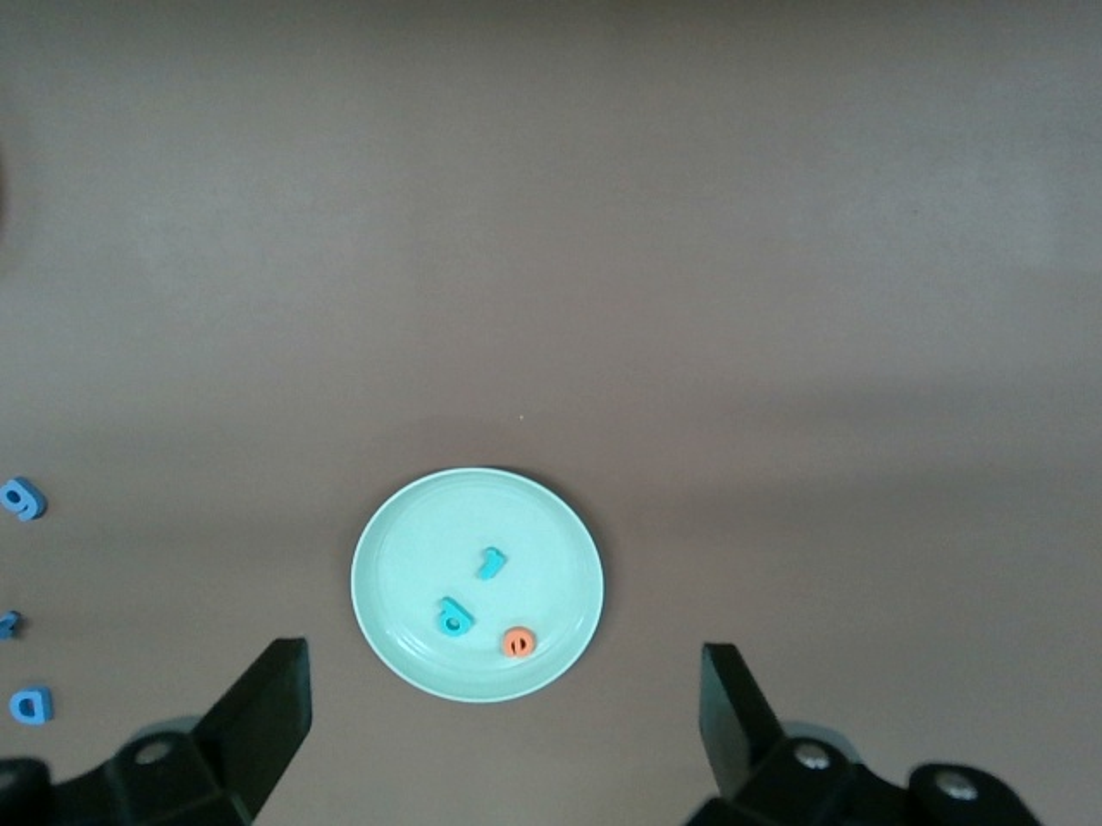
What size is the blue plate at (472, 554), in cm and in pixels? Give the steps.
Physical span ~ 19.7 cm
Edge pixels: (352, 585), (601, 585)
Span in the image = 601 - 352 = 249 px
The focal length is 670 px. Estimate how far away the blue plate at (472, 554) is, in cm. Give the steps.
Depth = focal length * physical span / span in the image = 670 * 19.7 / 249 = 53.0 cm
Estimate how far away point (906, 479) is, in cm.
52.6
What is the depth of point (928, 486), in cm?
52.7
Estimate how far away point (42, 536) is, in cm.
54.5
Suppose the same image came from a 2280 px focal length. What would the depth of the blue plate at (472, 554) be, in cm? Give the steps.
Depth = focal length * physical span / span in the image = 2280 * 19.7 / 249 = 180.4 cm
